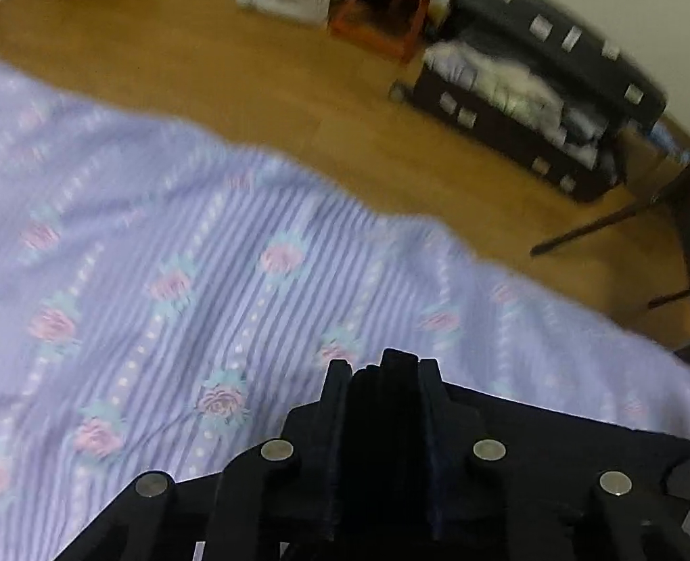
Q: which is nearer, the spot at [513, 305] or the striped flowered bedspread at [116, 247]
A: The striped flowered bedspread at [116, 247].
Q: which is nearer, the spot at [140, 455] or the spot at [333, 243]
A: The spot at [140, 455].
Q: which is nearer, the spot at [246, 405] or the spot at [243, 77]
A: The spot at [246, 405].
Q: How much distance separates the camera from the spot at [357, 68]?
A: 1.084 m.
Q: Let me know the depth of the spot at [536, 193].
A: 1.059 m.
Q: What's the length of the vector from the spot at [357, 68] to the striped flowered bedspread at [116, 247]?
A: 1.070 m.
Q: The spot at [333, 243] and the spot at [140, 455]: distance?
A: 0.155 m.
